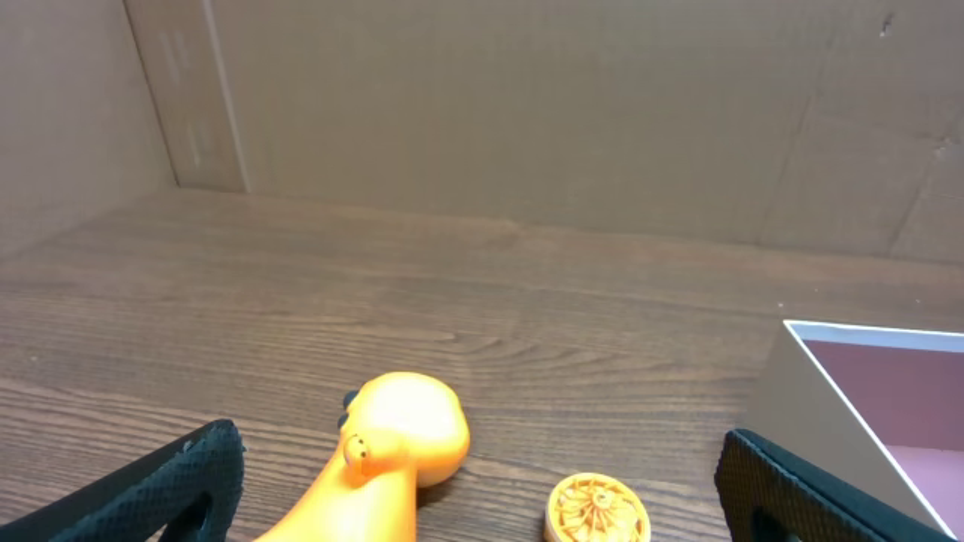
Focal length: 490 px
A curtain drawn across the picture starting from the left side would cover which first, the yellow disc or the orange toy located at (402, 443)?
Answer:
The orange toy.
If this image had been mistakenly mirrored left-to-right, on which side of the orange toy would the yellow disc appear, right or left?
Answer:
Left.
